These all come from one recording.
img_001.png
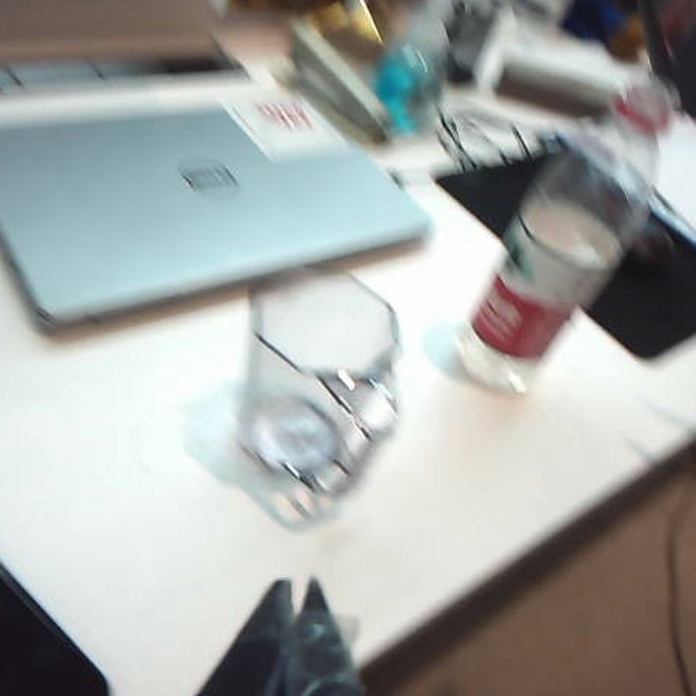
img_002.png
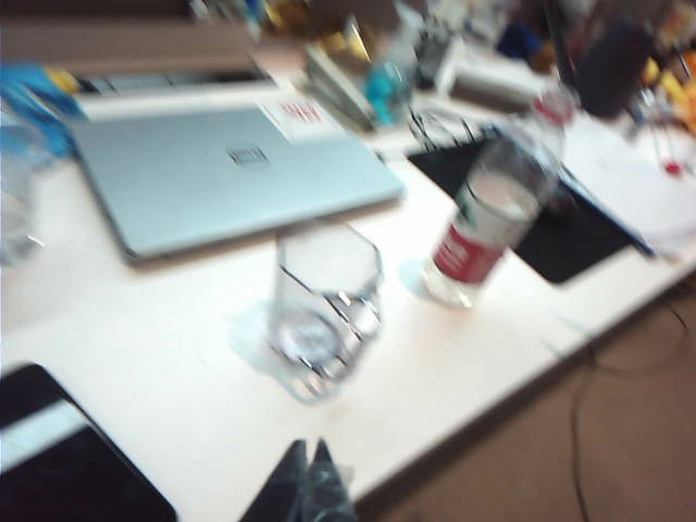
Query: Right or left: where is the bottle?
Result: Right.
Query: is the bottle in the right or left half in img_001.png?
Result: Right.
